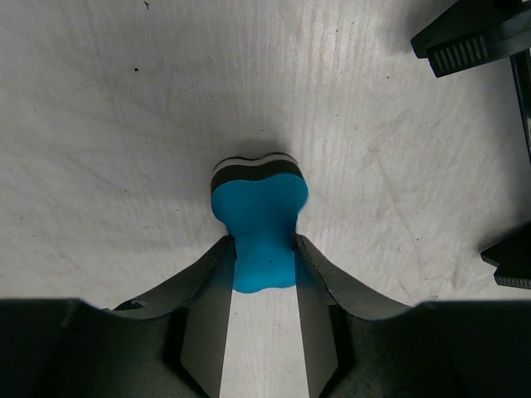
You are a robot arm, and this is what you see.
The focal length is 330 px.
**Question:** Measure how far the eraser @ [260, 212] is from the gripper's fingertips. No need to be exact.
**Answer:** 0.02 m

